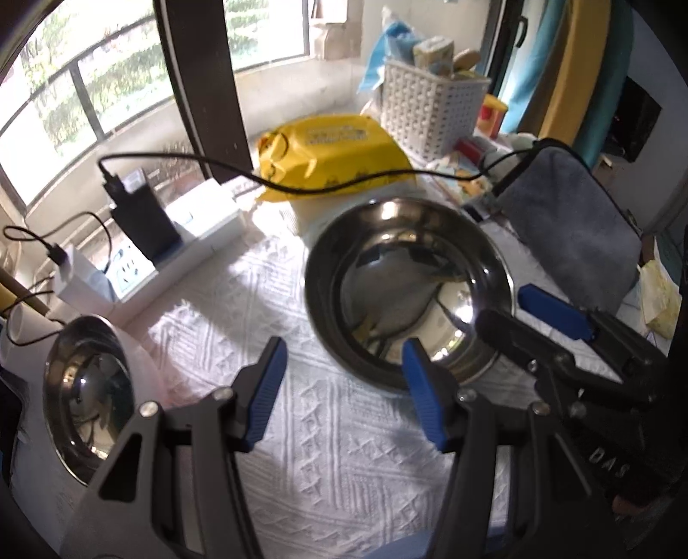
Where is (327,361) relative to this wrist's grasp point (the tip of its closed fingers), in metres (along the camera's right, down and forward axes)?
(-0.010, 0.023, 0.045)

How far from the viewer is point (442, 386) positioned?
8.1cm

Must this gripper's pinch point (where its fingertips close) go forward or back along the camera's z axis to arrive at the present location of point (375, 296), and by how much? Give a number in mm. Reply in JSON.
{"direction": "forward", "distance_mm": 23}

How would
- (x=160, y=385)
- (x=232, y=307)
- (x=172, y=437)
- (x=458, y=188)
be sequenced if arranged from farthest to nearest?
(x=458, y=188), (x=232, y=307), (x=160, y=385), (x=172, y=437)

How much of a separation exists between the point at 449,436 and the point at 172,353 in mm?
199

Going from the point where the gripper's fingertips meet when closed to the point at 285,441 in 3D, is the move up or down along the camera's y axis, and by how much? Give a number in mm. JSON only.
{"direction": "down", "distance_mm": 73}

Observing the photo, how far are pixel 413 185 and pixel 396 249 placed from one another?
0.126m

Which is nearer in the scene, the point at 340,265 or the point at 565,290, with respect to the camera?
the point at 340,265

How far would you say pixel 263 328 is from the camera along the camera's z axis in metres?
0.186

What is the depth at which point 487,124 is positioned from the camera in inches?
12.15

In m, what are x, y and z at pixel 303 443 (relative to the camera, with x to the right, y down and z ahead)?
(-0.025, 0.108, 0.146)

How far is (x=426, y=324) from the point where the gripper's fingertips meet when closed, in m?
0.052

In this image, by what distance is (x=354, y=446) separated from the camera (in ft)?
0.479

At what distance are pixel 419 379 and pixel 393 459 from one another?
3.76 inches

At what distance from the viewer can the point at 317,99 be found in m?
0.481

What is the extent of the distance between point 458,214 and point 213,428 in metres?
0.166

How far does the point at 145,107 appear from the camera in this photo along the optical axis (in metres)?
1.015

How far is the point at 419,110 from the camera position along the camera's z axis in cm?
23.2

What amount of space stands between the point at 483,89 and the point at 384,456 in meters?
0.366

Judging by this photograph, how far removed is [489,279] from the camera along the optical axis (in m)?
0.142

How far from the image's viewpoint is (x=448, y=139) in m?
0.250

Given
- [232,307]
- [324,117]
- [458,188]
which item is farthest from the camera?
[458,188]

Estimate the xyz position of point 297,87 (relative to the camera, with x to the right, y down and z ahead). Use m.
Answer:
(-0.098, -0.415, 0.460)

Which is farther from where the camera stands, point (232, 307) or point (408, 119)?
point (408, 119)

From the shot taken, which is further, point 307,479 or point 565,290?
point 565,290

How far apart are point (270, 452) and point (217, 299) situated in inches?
4.86

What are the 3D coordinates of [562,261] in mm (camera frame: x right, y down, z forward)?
(220, -16, 194)
